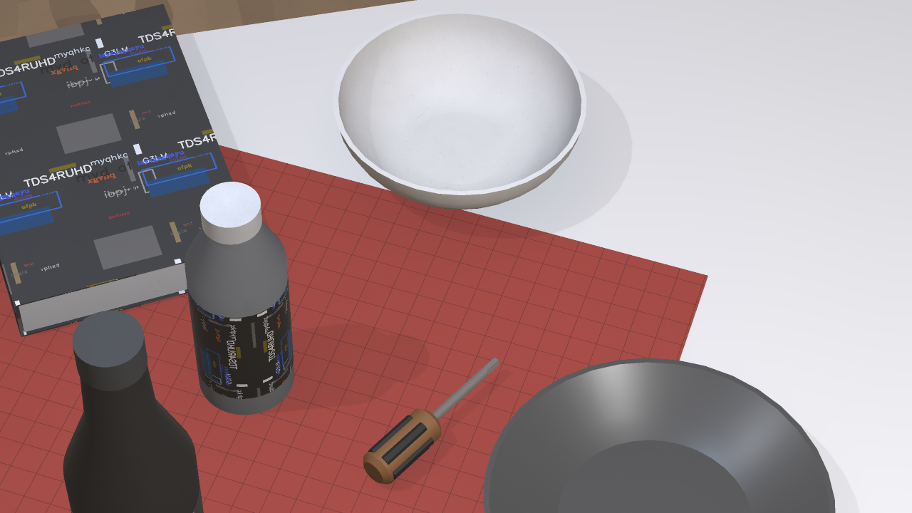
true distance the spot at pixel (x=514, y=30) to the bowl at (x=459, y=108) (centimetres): 5.7
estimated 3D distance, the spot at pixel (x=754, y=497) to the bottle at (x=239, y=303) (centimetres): 28.6
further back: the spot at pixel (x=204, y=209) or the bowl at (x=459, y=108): bowl at (x=459, y=108)
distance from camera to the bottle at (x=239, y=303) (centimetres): 111.2
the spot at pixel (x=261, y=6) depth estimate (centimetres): 226.0
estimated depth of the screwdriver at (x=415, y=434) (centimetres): 115.5
